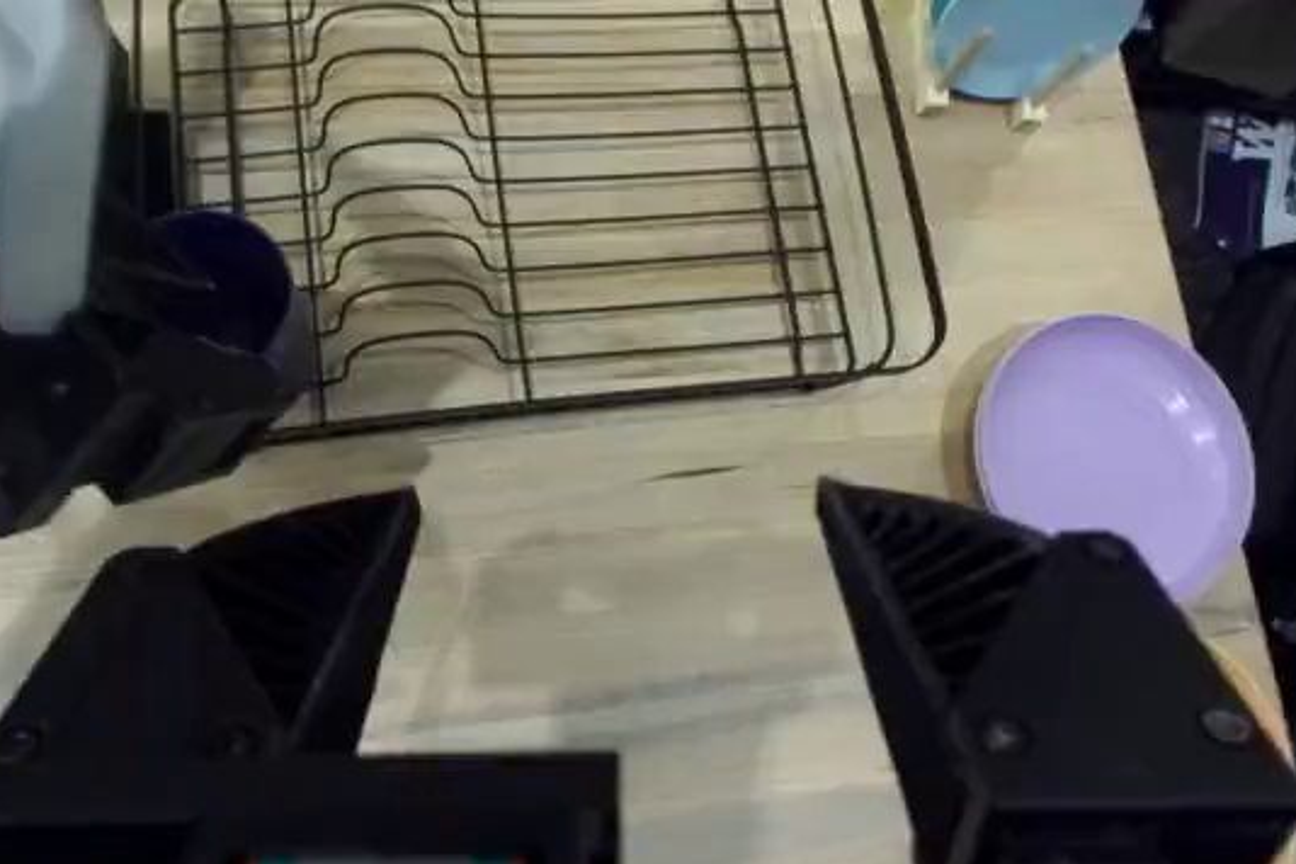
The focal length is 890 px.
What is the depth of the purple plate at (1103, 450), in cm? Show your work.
Actual size: about 17.6 cm
Edges: (990, 379), (1251, 508)
Apparent size = sqrt((1251 - 990)^2 + (508 - 379)^2) = 291 px
Depth = focal length * actual size / apparent size = 890 * 17.6 / 291 = 53.8 cm
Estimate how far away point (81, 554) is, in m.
0.454
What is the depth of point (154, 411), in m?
0.243
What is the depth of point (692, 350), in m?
0.523
